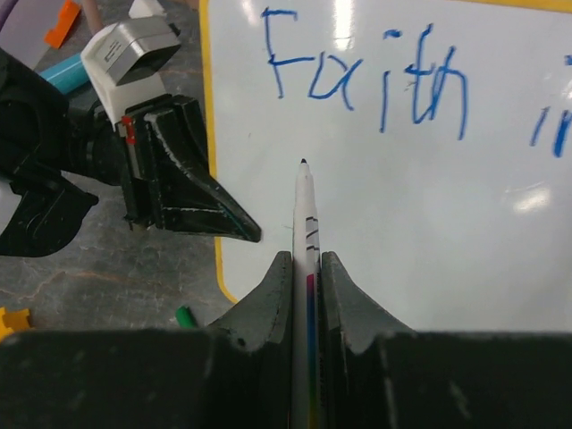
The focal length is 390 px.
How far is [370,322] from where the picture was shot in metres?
0.08

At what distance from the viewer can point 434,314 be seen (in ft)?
0.94

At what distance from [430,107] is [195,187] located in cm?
17.8

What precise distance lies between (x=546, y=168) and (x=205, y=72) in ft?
0.72

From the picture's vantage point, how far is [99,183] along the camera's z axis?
1.559ft

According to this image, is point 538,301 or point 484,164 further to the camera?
point 538,301

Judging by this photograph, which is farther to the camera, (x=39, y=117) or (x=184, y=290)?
(x=184, y=290)

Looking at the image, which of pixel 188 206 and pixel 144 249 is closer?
pixel 188 206

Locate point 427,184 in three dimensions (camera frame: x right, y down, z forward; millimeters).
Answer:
(90, -19, 238)

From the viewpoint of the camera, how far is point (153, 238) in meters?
0.44

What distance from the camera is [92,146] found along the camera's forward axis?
1.020 ft

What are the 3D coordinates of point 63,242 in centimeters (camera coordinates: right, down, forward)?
(-19.4, 2.5, 35.1)

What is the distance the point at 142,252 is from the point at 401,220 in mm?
298

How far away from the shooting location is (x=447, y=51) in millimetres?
198

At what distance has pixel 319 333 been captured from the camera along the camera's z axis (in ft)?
0.35

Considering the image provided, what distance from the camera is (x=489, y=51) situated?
0.625 feet

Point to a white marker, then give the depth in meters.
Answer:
(306, 210), 0.153 meters

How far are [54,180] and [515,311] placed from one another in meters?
0.36
